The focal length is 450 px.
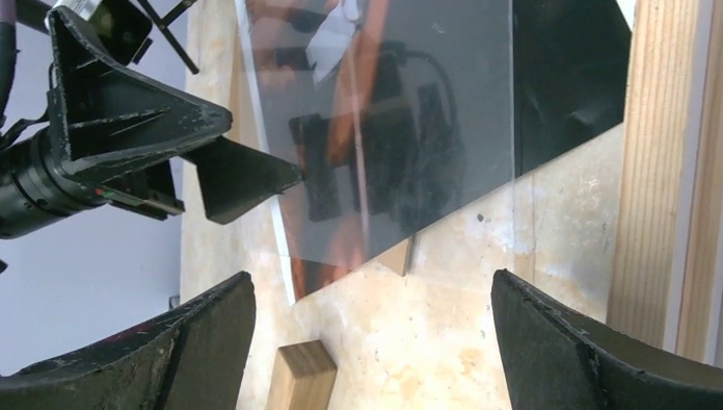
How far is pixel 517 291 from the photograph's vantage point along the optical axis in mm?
121

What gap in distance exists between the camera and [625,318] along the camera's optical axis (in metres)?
0.11

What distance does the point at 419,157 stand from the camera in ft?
0.69

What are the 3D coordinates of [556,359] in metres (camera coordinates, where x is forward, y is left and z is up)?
(0.093, -0.042, -0.033)

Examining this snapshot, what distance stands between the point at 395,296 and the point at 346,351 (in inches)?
2.58

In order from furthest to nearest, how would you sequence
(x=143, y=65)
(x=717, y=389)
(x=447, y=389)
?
(x=143, y=65) > (x=447, y=389) > (x=717, y=389)

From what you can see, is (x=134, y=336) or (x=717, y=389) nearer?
(x=717, y=389)

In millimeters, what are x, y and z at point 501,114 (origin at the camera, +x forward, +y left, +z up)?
(171, -54, 34)

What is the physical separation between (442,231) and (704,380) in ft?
0.46

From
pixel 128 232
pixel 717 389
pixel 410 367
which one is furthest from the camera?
pixel 128 232

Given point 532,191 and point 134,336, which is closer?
point 134,336

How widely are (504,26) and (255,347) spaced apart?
352mm

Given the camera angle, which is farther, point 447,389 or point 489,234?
point 447,389

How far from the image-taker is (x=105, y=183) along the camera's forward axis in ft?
0.82

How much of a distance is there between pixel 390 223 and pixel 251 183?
0.441 ft

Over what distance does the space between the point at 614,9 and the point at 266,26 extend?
29.5 centimetres

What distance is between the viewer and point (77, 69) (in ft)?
0.80

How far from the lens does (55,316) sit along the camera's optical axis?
67.4cm

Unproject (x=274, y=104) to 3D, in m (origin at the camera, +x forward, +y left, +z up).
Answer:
(0.357, 0.067, 0.078)

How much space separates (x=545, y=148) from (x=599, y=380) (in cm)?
9.8

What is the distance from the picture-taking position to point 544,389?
99 mm

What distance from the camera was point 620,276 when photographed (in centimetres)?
11.5

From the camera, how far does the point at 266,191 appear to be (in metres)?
0.32
